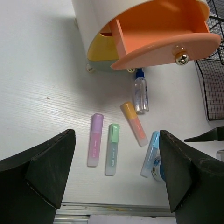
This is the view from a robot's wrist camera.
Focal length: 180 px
gripper approach offset of the highlighters at pixel x=112, y=149 ... 122 mm
sideways offset of the highlighters at pixel x=112, y=149 from fingertips ... 20 mm to the left
